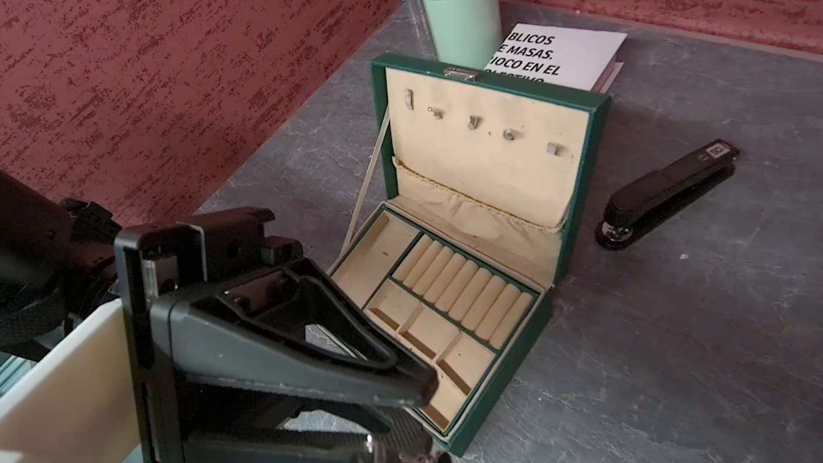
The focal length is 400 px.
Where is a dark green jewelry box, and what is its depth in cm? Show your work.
Pixel: (453, 263)
Opposite edges: (346, 238), (559, 280)
Size in pixels = √((559 - 346)² + (280 - 238)²) = 217 px
Physical size ≈ 24.7 cm
Depth = focal length · physical size / size in pixels = 400 · 24.7 / 217 = 45.5 cm
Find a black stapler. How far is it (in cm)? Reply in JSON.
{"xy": [665, 189], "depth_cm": 39.5}
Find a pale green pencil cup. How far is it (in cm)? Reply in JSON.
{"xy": [460, 2], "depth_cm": 54.6}
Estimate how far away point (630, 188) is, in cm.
40.1
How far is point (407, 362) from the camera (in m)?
0.122
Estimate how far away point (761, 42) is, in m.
0.502
